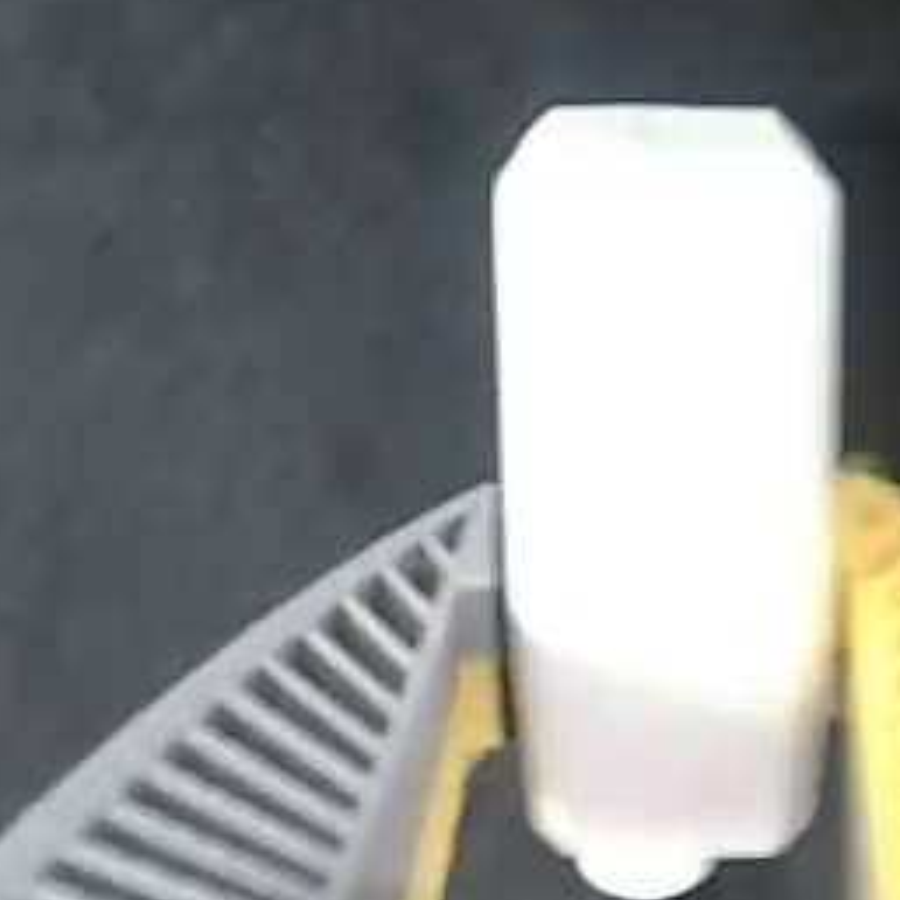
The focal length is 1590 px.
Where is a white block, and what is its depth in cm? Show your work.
Position in the image: (663, 232)
Opposite edges: (506, 502), (831, 502)
Size in the image = 831 - 506 = 325 px
Physical size ≈ 2.2 cm
Distance = focal length · physical size / size in the image = 1590 · 2.2 / 325 = 10.8 cm
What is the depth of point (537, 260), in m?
0.103
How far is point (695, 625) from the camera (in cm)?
10.8
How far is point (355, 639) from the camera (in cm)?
10.9
